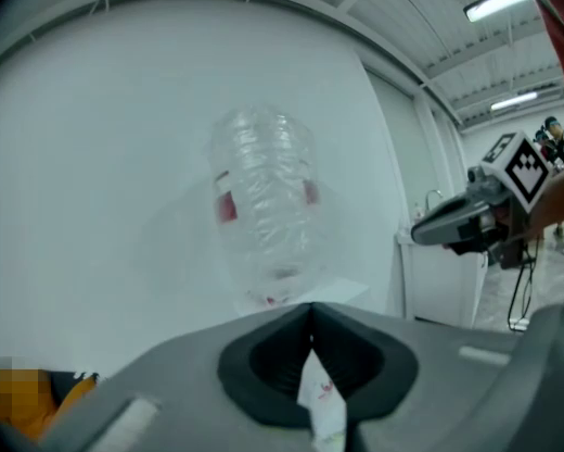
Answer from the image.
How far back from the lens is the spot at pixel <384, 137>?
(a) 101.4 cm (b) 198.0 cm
(a)
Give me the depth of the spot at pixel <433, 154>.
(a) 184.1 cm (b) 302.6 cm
(a)
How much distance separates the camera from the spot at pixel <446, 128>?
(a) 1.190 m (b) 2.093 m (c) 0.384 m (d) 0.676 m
(b)
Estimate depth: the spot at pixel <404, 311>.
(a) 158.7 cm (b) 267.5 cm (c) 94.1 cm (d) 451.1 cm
(c)
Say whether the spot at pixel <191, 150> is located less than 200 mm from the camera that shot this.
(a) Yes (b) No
(b)
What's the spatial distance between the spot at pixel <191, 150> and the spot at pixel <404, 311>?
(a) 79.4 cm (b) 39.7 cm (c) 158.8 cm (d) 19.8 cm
(c)
